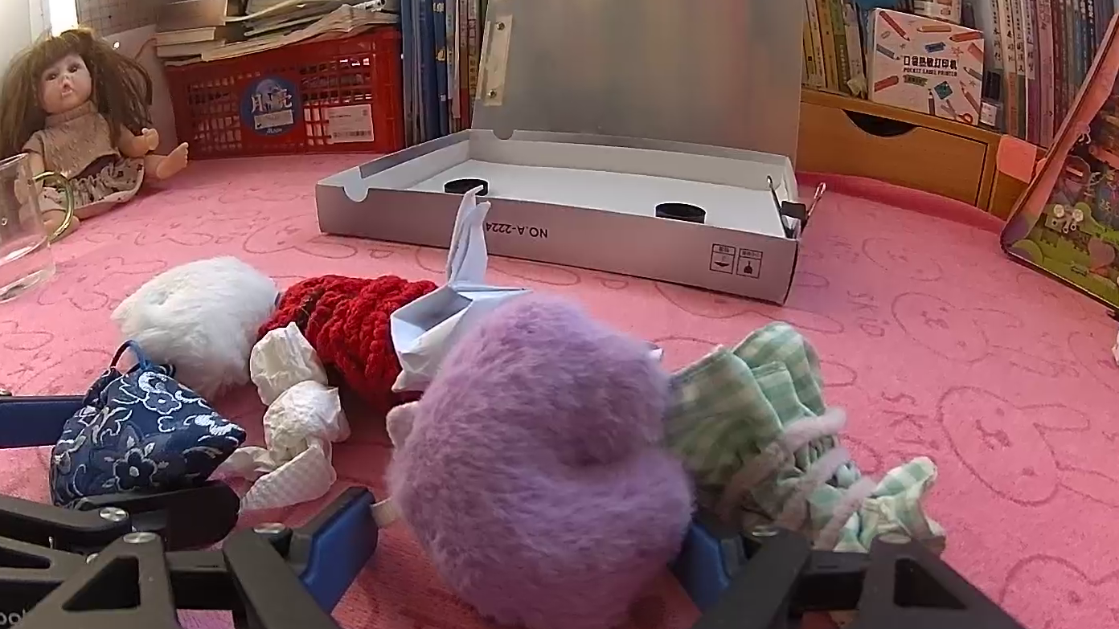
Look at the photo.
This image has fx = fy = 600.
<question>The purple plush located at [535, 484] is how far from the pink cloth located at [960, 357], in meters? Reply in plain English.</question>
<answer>Measured in 3D, the distance from the pink cloth located at [960, 357] to the purple plush located at [535, 484] is 0.252 meters.</answer>
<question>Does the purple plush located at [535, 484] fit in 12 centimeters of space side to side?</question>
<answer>yes</answer>
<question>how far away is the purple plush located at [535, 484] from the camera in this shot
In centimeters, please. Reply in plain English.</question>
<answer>The distance between the lens and the purple plush located at [535, 484] is 12.3 centimeters.</answer>
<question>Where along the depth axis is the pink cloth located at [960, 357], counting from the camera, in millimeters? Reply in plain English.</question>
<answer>The depth of the pink cloth located at [960, 357] is 243 millimeters.</answer>
